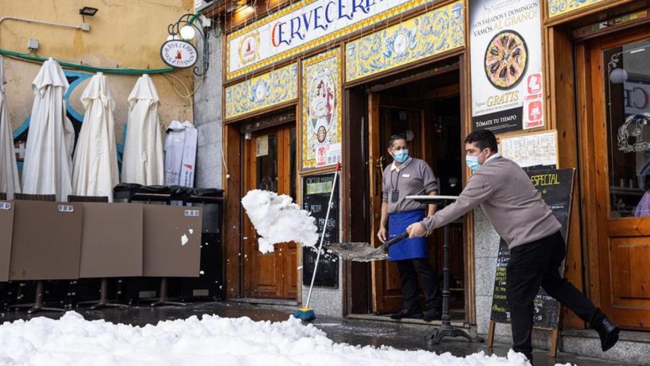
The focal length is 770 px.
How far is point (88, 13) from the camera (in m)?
12.73
